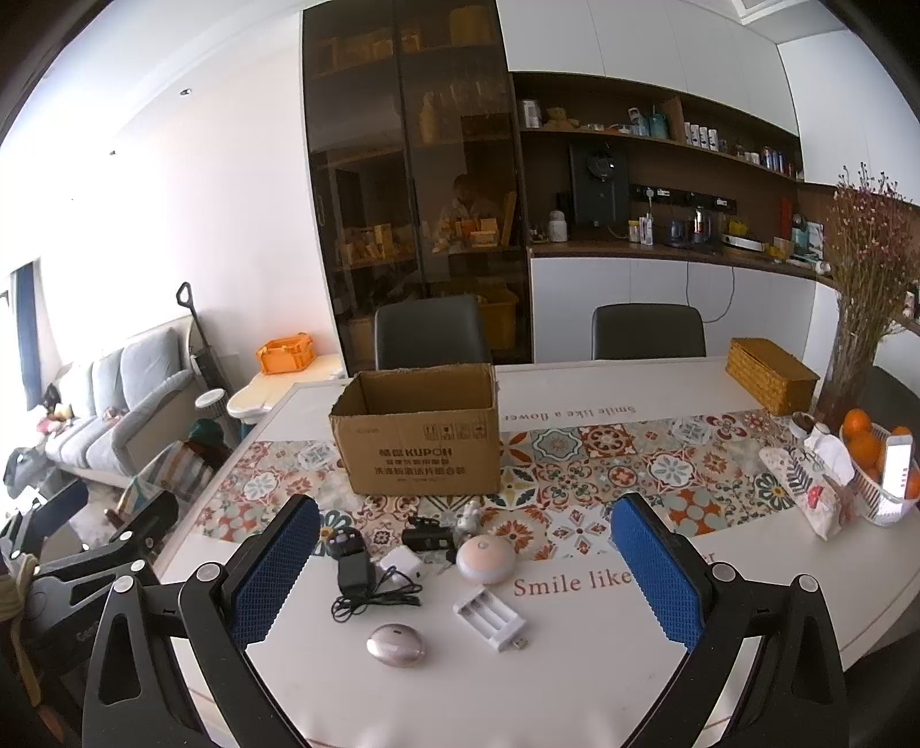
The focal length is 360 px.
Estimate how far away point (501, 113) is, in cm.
105.3
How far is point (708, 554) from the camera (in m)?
0.354
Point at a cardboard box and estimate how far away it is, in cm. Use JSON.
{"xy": [413, 432], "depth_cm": 46.6}
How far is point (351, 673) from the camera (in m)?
0.282
